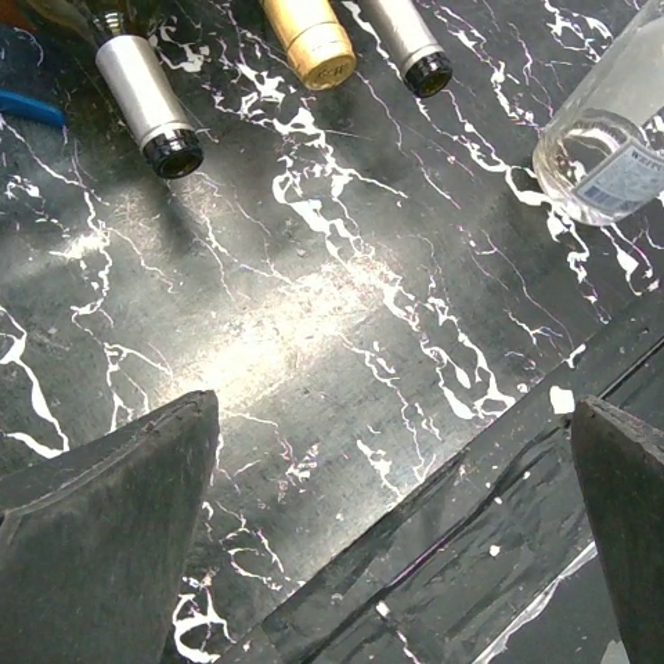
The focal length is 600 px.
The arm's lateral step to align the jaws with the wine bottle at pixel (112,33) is 143mm to the left.
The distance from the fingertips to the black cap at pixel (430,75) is 257mm.
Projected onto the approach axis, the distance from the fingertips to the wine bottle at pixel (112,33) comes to 226mm.
